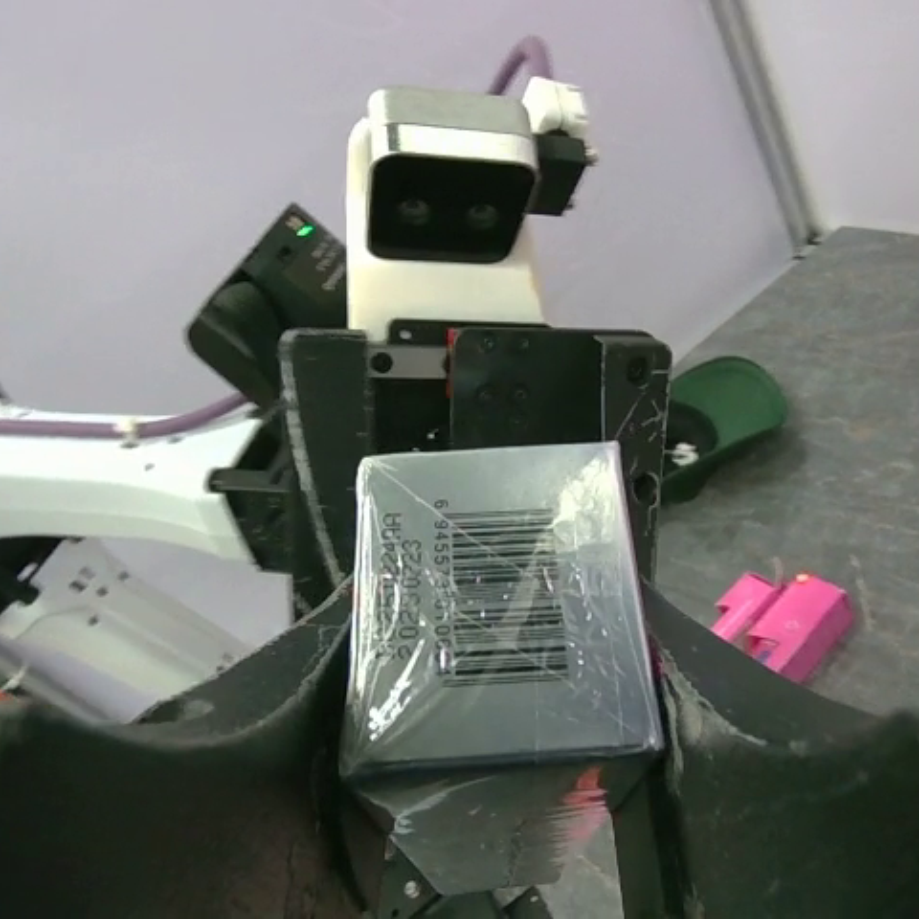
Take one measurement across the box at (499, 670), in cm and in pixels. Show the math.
Actual size ~ 3.6 cm
Edges: (351, 679), (649, 661)
Size in the image = sqrt((649 - 351)**2 + (679 - 661)**2) = 299 px
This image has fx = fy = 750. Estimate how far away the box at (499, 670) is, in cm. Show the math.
Depth = focal length * actual size / size in the image = 750 * 3.6 / 299 = 9.0 cm
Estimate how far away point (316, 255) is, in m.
0.269
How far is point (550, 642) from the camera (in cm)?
9.4
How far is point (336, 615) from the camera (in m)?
0.105
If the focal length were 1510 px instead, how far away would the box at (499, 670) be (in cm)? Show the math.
Depth = focal length * actual size / size in the image = 1510 * 3.6 / 299 = 18.2 cm
